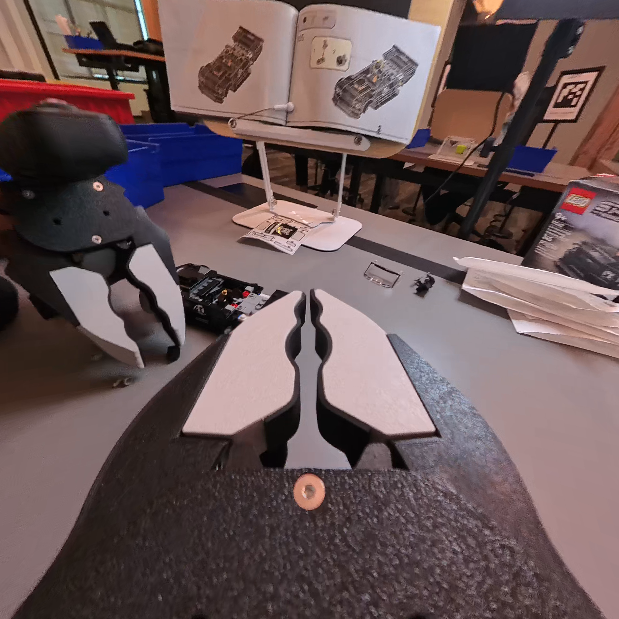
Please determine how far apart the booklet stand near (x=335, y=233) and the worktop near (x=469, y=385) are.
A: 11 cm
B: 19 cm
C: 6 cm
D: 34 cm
D

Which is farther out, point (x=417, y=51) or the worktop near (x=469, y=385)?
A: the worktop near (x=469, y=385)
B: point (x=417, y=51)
B

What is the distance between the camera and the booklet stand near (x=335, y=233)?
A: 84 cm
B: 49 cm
B

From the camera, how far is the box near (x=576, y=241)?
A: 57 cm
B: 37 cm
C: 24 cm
B

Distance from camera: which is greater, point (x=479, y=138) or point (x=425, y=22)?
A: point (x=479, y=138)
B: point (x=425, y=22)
A

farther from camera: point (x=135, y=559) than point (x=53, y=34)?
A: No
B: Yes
A

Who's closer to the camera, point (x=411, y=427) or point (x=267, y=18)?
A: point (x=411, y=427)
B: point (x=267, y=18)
A

